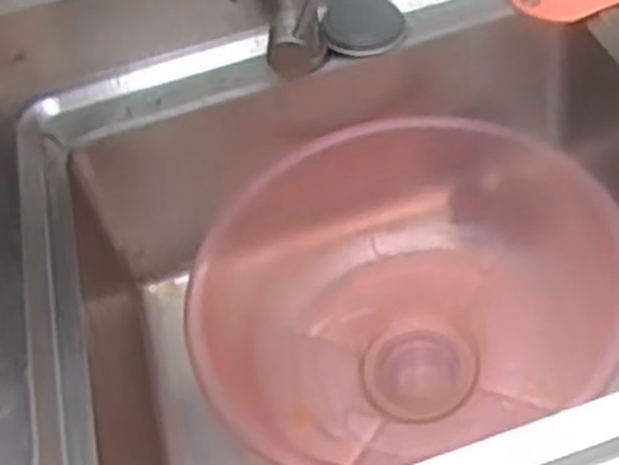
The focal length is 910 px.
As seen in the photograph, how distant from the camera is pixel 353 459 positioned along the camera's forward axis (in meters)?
0.825

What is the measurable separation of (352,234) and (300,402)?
0.662 feet

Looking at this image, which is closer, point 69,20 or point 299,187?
point 69,20

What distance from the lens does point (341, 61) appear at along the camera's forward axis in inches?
34.41

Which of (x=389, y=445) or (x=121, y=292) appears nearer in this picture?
(x=389, y=445)

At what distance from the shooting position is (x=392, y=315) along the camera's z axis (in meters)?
0.934

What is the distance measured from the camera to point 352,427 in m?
0.855

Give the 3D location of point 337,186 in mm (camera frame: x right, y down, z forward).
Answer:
(30, -50, 974)

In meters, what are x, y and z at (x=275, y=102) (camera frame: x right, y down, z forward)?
(-0.034, -0.128, 0.894)

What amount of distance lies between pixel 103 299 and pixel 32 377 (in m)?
0.236

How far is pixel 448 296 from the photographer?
37.11 inches

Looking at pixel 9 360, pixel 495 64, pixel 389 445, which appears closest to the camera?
pixel 9 360

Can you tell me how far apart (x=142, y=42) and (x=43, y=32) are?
91mm

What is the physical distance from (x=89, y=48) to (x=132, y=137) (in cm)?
10.3

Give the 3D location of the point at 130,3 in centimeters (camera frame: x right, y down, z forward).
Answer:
(-17.1, -22.0, 87.7)

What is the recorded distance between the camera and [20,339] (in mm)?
698

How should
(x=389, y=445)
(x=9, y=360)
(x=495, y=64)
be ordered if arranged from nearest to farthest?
1. (x=9, y=360)
2. (x=389, y=445)
3. (x=495, y=64)

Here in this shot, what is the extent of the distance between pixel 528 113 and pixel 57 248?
0.517 meters

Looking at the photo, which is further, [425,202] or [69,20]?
[425,202]

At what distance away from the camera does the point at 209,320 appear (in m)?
0.808

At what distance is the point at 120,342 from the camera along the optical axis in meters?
0.904

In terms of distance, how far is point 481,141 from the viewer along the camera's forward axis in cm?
96.2

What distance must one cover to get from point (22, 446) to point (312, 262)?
39.9 cm
